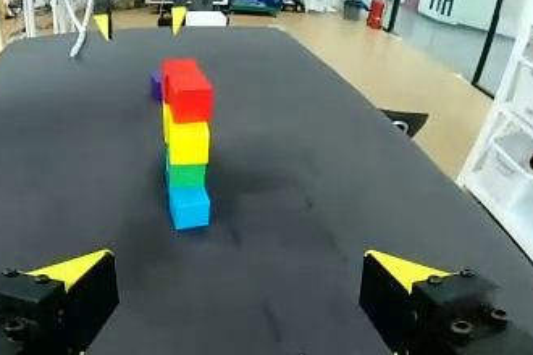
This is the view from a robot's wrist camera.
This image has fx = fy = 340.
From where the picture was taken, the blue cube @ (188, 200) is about 0.28 metres away.
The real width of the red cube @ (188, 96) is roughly 0.04 metres.
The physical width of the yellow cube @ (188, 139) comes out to 0.03 metres.
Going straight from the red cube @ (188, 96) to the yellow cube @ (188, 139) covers 0.03 metres.
